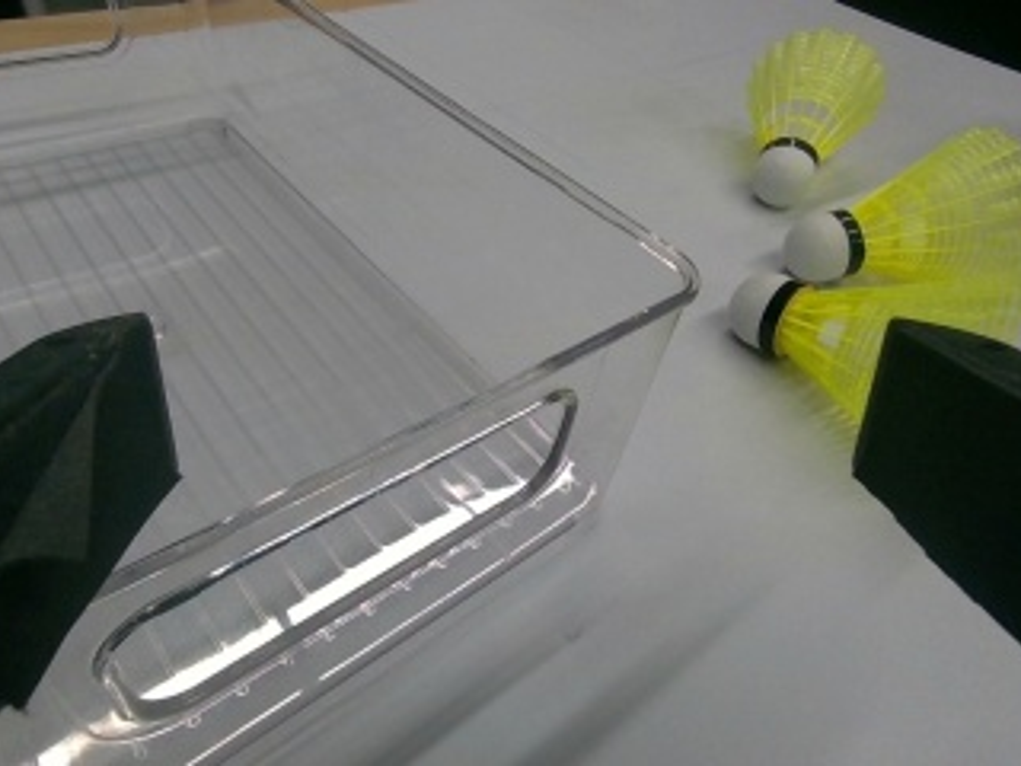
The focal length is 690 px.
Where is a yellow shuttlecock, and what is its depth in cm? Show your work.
Location: (818, 81)
Opposite edges: (761, 148), (860, 39)
Size in pixels = √((860 - 761)² + (148 - 39)²) = 147 px
Real size ≈ 6.8 cm
Distance = focal length · real size / size in pixels = 690 · 6.8 / 147 = 31.9 cm
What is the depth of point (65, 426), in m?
0.066
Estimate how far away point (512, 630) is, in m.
0.161
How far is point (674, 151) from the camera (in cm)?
35.2
